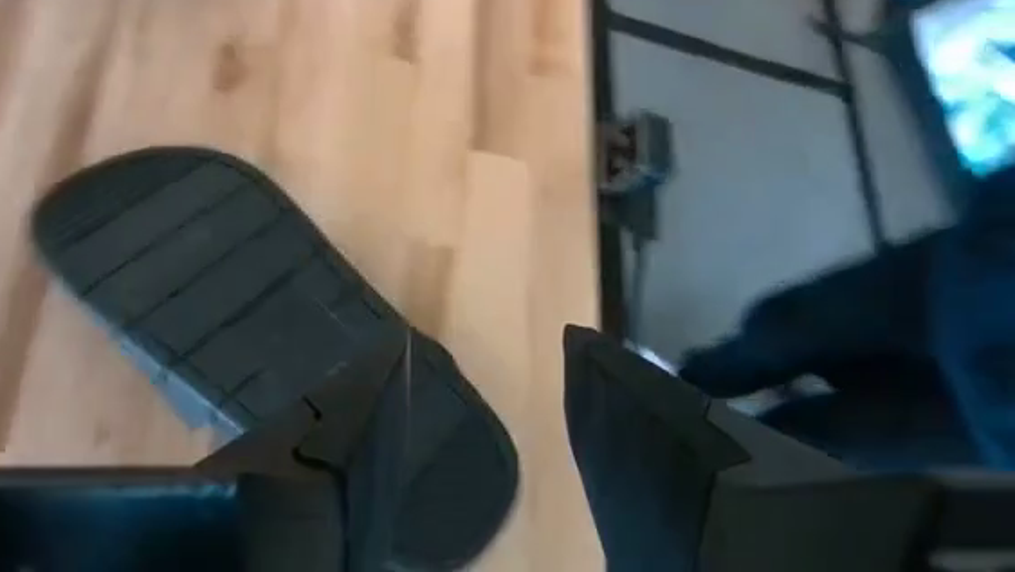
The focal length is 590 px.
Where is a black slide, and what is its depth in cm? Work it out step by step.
Pixel: (283, 358)
Opposite edges: (213, 425), (358, 275)
Span in the image = √((358 - 213)² + (425 - 275)²) = 209 px
Physical span ≈ 9.0 cm
Distance = focal length · physical span / span in the image = 590 · 9.0 / 209 = 25.4 cm
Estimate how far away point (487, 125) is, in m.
0.399
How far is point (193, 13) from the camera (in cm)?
35.3
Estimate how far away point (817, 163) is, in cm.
171.9
